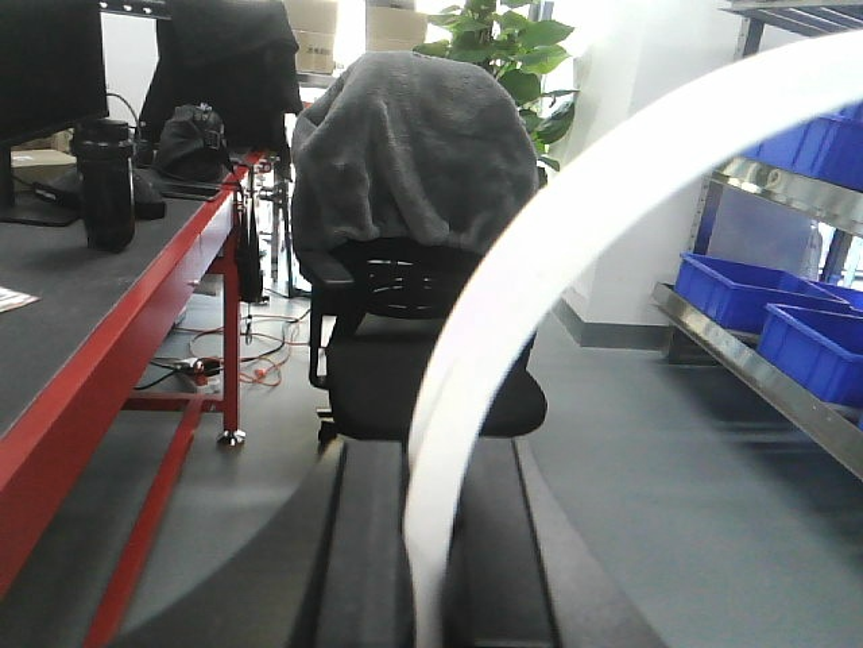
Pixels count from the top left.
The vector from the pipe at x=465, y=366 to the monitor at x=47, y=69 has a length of fifty-four inches.
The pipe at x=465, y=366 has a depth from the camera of three inches.
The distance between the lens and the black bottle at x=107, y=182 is forty-two inches.
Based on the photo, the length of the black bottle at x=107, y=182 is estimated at eight inches.
